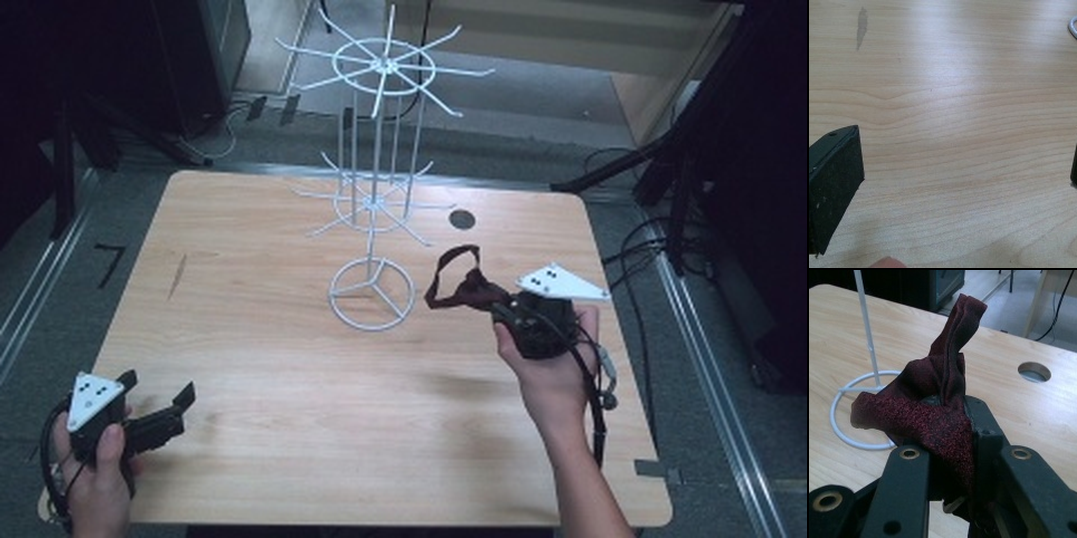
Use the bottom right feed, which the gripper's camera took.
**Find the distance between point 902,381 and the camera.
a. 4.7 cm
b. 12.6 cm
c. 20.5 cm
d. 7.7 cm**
b. 12.6 cm

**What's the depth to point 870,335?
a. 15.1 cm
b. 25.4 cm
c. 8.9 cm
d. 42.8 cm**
b. 25.4 cm

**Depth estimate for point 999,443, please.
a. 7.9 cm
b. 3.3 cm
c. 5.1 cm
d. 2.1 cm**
a. 7.9 cm

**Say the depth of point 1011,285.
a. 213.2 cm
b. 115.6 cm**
a. 213.2 cm

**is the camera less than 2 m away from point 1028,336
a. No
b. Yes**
b. Yes

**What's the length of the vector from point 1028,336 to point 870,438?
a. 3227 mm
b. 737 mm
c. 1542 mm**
c. 1542 mm

